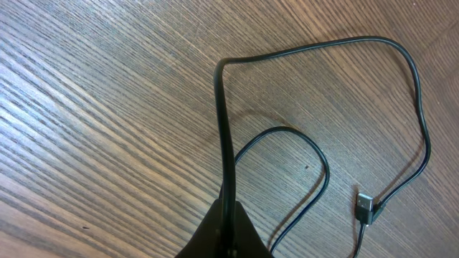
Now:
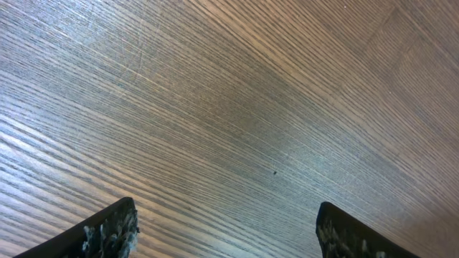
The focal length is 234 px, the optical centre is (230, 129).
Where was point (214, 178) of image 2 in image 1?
[247, 163]
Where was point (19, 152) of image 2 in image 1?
[61, 107]
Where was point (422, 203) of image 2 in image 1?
[443, 220]
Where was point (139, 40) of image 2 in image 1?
[199, 9]
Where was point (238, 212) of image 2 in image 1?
[263, 201]
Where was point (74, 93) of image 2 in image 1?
[125, 55]
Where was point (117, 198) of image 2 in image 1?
[148, 168]
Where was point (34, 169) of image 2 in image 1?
[73, 127]
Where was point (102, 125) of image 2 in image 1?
[146, 92]
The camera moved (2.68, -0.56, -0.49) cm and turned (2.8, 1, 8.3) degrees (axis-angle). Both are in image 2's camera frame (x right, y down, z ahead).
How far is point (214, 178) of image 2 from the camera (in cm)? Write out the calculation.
In image 1: (247, 163)
Lens distortion: small
Corrected for the turn = (247, 163) rotated by (-2.8, -1, -8.3) degrees = (249, 172)
Parallax in x = 249 - 214 = 35 px
Pixels from centre = 249 - 230 = 19 px
Depth = (focal length × move right - pixels from centre × move ahead) / parallax = (234 × 2.68 - 19 × (-0.49)) / 35 = (627.12 - (-9.31)) / 35 = 636.43 / 35 = 18.2 cm
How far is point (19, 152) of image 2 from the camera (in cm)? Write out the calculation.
In image 1: (61, 107)
Lens distortion: small
Corrected for the turn = (61, 107) rotated by (-2.8, -1, -8.3) degrees = (54, 143)
Parallax in x = 54 - 19 = 35 px
Pixels from centre = 54 - 230 = -176 px
Depth = (focal length × move right - pixels from centre × move ahead) / parallax = (234 × 2.68 - (-176) × (-0.49)) / 35 = (627.12 - 86.24) / 35 = 540.88 / 35 = 15.5 cm
